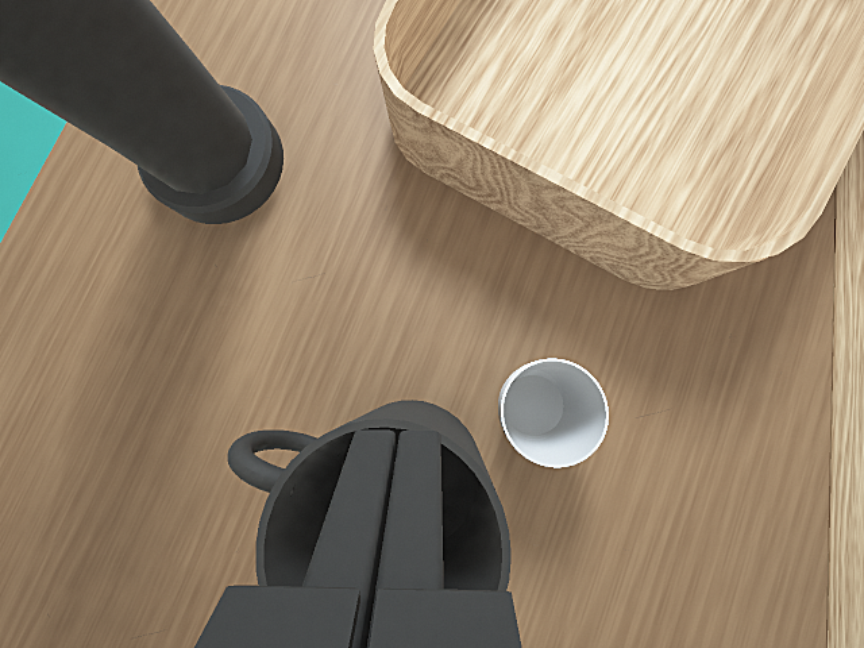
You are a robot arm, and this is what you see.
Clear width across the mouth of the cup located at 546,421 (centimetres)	4.9
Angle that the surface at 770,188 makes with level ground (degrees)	90
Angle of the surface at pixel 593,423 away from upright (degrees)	4
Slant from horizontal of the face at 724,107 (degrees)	0
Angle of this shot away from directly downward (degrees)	8
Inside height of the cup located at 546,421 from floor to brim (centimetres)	4.5
